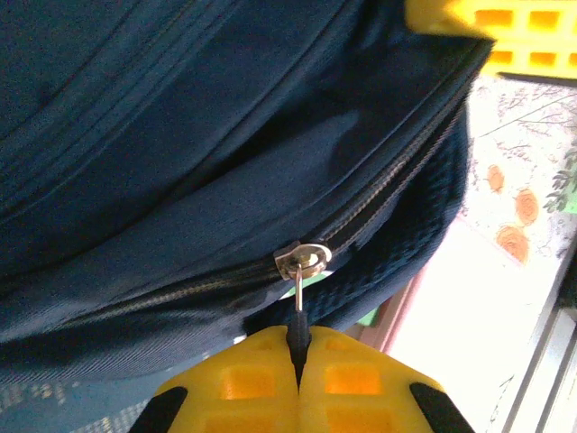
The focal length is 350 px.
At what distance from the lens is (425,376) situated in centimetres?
6.7

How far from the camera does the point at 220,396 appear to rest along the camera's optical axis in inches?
2.49

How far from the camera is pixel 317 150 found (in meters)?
0.111

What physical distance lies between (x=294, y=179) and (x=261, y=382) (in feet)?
0.195

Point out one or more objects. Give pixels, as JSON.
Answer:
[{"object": "student bag", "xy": [180, 135]}]

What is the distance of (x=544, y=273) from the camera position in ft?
0.912

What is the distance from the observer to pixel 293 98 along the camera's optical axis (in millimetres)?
126

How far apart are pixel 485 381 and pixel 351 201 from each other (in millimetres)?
219

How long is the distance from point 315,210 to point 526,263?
9.72 inches

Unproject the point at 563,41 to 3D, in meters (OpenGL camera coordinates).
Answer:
(0.074, 0.048, -0.095)

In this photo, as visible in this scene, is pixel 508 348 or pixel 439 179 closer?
pixel 439 179

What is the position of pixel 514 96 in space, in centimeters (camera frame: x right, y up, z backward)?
(18.5, 10.0, -28.8)

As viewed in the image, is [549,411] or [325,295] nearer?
[325,295]

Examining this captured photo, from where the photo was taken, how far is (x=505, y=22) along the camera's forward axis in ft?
0.318

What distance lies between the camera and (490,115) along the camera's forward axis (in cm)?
27.6

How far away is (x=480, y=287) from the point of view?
233 millimetres

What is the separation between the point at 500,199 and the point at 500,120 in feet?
0.214
